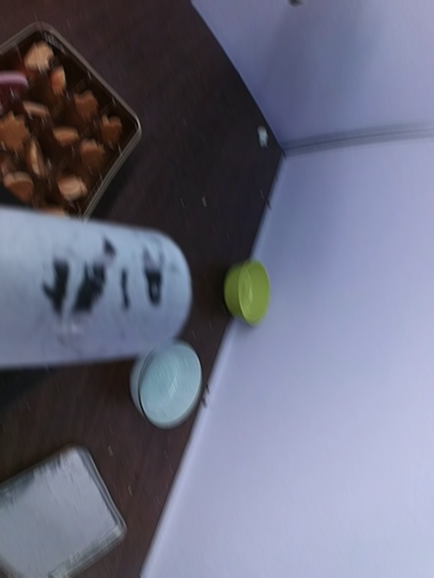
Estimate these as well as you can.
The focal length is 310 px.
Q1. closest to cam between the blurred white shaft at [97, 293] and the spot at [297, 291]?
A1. The blurred white shaft at [97, 293]

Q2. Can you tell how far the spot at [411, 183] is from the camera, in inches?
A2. Around 21.6 inches

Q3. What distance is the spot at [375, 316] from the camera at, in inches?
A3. Around 18.4 inches

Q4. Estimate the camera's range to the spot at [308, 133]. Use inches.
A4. Around 29.0 inches

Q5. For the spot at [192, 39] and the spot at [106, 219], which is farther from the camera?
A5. The spot at [192, 39]

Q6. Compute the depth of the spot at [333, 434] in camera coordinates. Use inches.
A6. Around 16.1 inches

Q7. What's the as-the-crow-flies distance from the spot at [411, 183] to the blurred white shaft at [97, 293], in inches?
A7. Around 27.4 inches

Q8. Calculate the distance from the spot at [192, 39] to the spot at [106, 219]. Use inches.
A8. Around 16.5 inches

